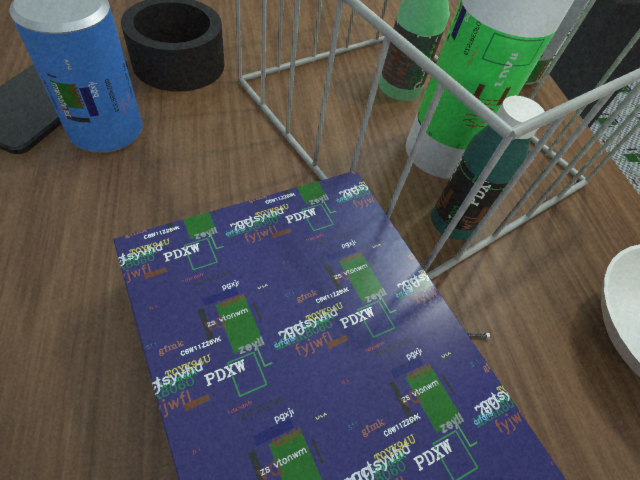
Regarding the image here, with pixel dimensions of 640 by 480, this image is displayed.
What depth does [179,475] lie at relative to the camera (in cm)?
21.0

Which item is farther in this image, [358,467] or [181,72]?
[181,72]

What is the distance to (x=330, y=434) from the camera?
0.229 metres

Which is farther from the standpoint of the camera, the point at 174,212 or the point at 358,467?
the point at 174,212

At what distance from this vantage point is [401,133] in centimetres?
46.1

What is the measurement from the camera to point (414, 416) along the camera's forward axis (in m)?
0.240

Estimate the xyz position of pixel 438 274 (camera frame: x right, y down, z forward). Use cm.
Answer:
(9.9, 2.9, 35.8)

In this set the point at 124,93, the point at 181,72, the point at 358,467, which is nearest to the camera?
the point at 358,467

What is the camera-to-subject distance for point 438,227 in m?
0.388

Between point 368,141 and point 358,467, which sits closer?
point 358,467

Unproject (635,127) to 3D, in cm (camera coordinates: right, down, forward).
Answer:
(28.5, -10.1, 38.6)

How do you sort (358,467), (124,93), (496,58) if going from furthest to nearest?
1. (124,93)
2. (496,58)
3. (358,467)

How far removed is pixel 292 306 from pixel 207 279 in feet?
0.186

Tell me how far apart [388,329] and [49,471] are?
0.715ft

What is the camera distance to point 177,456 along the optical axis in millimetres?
215

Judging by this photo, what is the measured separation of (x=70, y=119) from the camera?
0.359 m

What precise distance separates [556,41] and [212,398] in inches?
20.47

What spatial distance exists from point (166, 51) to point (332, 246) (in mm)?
272

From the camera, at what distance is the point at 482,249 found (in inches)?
15.16

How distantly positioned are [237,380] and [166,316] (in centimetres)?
5.8

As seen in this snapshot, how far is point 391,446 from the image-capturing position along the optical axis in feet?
0.753

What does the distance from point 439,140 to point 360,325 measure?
214mm

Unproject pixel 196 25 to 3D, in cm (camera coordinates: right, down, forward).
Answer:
(-13.9, -24.1, 48.0)
